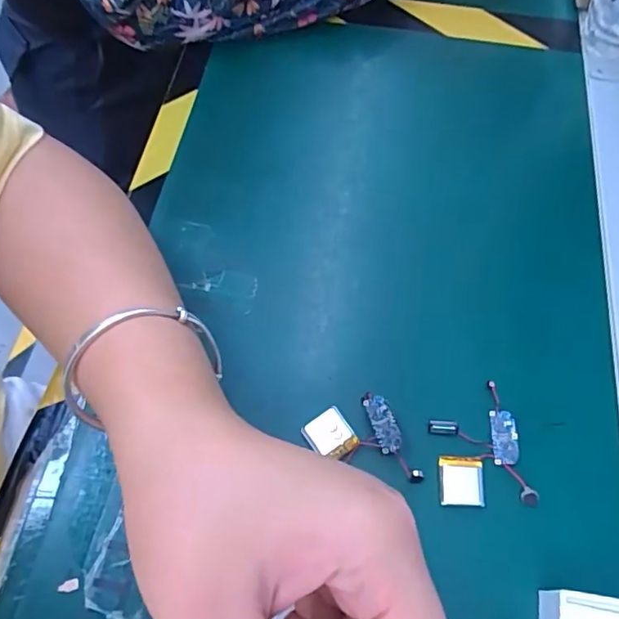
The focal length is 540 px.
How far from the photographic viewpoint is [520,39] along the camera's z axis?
16.99 inches

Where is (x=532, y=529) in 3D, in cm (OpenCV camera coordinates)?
(10.9, 10.7, 26.5)

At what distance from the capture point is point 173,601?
0.460 ft

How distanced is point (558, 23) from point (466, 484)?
0.387m

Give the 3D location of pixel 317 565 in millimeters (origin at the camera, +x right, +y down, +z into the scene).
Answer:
(2, 67, 142)

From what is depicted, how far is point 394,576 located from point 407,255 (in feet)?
0.779

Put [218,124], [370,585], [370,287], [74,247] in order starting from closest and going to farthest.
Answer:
[370,585] → [74,247] → [370,287] → [218,124]

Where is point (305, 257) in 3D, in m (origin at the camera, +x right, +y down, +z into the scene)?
(-0.002, -0.032, 0.333)

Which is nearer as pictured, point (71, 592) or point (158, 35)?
point (71, 592)

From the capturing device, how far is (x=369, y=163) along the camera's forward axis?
0.373 metres

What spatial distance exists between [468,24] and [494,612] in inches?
16.52

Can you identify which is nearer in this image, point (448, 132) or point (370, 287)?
point (370, 287)

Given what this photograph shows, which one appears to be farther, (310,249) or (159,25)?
(159,25)

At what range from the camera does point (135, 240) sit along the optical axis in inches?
10.48

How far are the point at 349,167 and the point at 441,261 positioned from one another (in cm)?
9.0

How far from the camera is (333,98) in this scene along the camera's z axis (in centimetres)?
40.7

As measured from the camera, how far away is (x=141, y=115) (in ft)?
1.841

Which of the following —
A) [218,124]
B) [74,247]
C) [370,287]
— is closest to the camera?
[74,247]

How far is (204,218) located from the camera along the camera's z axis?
0.343 meters

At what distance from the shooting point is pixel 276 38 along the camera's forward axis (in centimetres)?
42.6

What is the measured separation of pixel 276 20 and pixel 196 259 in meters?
0.214

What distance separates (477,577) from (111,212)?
0.251m

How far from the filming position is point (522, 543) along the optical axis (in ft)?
0.858
